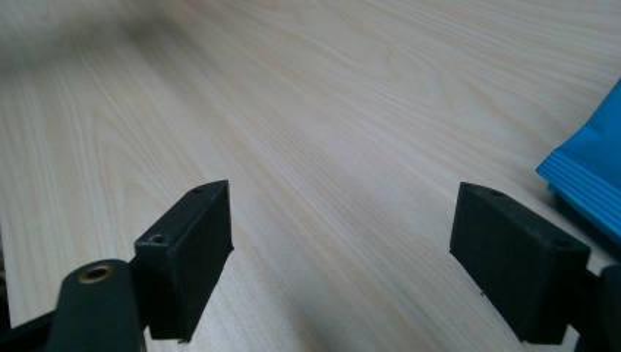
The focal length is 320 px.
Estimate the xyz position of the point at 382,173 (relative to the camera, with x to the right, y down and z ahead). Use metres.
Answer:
(0.036, -0.001, 0.156)

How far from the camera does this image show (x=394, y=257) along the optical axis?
0.13m

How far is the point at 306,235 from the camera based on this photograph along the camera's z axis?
0.14m

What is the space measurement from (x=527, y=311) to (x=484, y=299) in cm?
5.5

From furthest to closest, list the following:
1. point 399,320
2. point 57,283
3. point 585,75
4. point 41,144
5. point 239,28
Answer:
point 239,28
point 41,144
point 585,75
point 57,283
point 399,320

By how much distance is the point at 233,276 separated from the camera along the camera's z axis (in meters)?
0.14

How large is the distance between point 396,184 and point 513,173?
5.3 centimetres

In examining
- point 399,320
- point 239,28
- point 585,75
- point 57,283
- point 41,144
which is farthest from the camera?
point 239,28

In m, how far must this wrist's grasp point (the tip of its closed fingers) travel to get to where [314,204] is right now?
0.04

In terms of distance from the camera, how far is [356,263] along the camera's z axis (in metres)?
0.13

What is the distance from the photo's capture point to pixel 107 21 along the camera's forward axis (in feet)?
1.05

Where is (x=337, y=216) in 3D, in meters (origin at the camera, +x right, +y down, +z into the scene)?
(0.013, 0.019, 0.147)

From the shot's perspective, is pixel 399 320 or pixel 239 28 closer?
pixel 399 320

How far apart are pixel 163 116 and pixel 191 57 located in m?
0.07

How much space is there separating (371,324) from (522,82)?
0.513 feet

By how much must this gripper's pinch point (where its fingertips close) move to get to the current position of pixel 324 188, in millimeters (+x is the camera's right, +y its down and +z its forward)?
(-2, 0, 45)

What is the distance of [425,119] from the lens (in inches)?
6.81

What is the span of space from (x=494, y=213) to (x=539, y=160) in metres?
0.10

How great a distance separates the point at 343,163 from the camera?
0.16 meters

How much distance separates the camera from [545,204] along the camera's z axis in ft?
0.44

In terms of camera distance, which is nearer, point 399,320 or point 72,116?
point 399,320

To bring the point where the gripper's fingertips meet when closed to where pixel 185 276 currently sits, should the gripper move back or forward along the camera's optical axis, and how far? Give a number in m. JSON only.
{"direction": "back", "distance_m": 0.045}

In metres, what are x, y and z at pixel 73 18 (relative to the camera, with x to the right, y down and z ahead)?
(-0.253, -0.169, 0.339)

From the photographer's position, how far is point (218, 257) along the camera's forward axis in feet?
0.29

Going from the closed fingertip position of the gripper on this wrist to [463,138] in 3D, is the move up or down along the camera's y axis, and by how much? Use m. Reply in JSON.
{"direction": "up", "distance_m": 0.025}

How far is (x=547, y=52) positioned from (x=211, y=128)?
0.21 meters

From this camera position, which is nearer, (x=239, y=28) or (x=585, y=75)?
(x=585, y=75)
